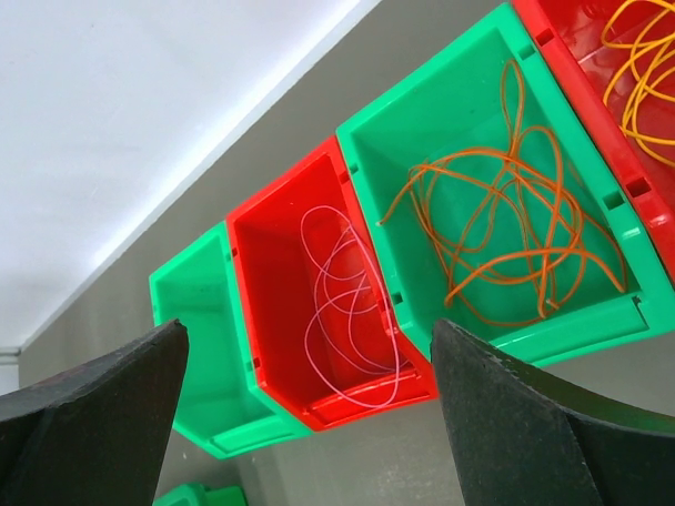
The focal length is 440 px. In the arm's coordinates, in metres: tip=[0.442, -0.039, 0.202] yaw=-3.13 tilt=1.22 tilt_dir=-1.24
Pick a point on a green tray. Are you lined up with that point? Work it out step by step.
Green tray: pixel (442, 111)
Where the gripper would land if it went straight down: (492, 350)
Offset right in the image ≈ -0.003 m
Offset up in the image ≈ 0.153 m
Image right, in the arm's axes = (cos(yaw), sin(yaw)) = (cos(-3.13), sin(-3.13)) = (-1.000, -0.012)
Image up, in the arm's axes = (-sin(yaw), cos(yaw)) = (0.012, -1.000)
Move = offset right * image right + offset up * image up = -0.003 * (-1.000, -0.012) + 0.153 * (0.012, -1.000) = (0.005, -0.153) m
New position = tip + move = (0.442, -0.039) + (0.005, -0.153) = (0.447, -0.192) m
Length of the move = sqrt(0.005^2 + (-0.153)^2) = 0.153 m
Lined up (within 0.02 m)? 0.153 >= 0.02, so no
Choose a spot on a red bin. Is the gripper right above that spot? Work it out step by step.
Red bin: pixel (299, 221)
Where the gripper would land if it went straight down: (492, 350)
Offset right in the image ≈ -0.142 m
Offset up in the image ≈ 0.111 m
Image right, in the arm's axes = (cos(yaw), sin(yaw)) = (cos(-3.13), sin(-3.13)) = (-1.000, -0.012)
Image up, in the arm's axes = (-sin(yaw), cos(yaw)) = (0.012, -1.000)
Move = offset right * image right + offset up * image up = -0.142 * (-1.000, -0.012) + 0.111 * (0.012, -1.000) = (0.143, -0.109) m
New position = tip + move = (0.442, -0.039) + (0.143, -0.109) = (0.585, -0.148) m
Length of the move = sqrt(0.143^2 + (-0.109)^2) = 0.180 m
Lined up (within 0.02 m)? 0.180 >= 0.02, so no
